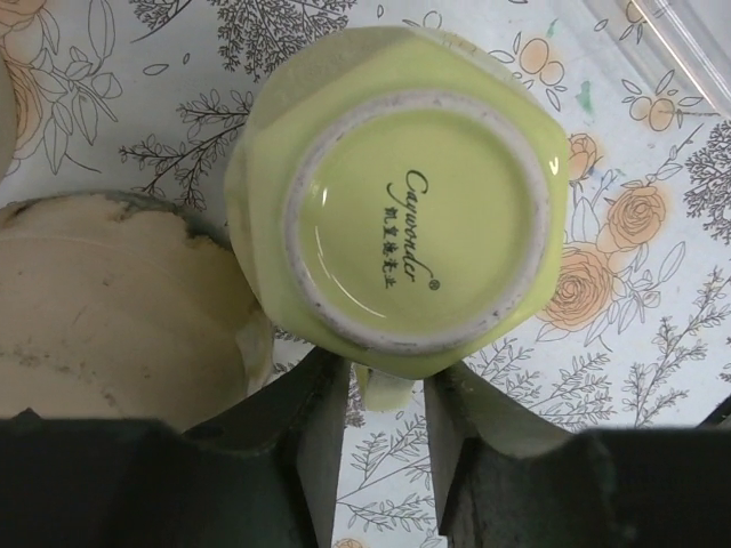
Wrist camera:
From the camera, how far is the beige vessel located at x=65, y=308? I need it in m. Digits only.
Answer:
0.112
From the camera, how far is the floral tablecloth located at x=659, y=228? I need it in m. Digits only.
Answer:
0.210
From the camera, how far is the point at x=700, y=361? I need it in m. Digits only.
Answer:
0.233
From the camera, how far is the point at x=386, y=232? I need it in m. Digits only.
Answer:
0.087
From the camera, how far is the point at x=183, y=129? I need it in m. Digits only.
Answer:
0.182
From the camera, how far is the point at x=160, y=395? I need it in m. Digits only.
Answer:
0.119
